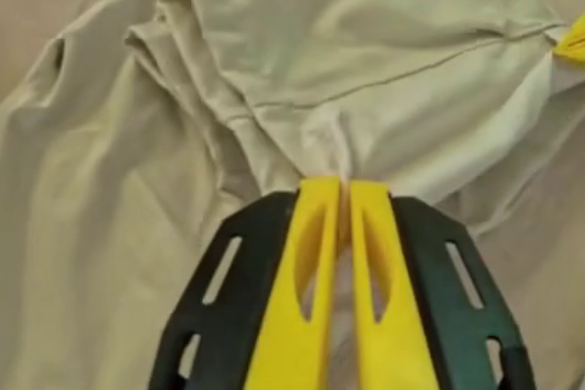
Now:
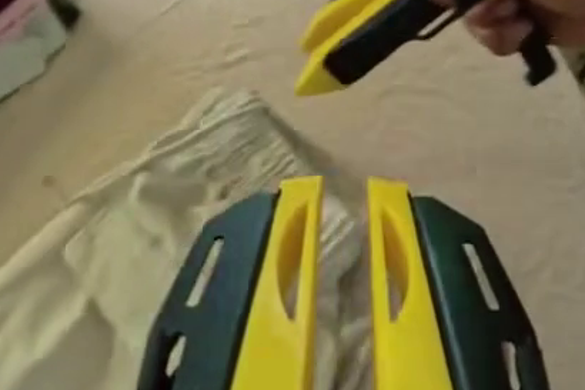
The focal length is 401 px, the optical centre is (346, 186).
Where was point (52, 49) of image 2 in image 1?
out of view
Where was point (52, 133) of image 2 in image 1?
out of view
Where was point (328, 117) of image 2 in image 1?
out of view
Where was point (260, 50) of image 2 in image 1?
out of view
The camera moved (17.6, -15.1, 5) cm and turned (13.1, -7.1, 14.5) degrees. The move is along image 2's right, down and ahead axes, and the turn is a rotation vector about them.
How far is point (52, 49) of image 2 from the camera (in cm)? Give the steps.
In image 1: out of view, so can't triangulate
Depth ≈ 39.8 cm
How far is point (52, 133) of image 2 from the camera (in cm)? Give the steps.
In image 1: out of view, so can't triangulate
Depth ≈ 34.8 cm
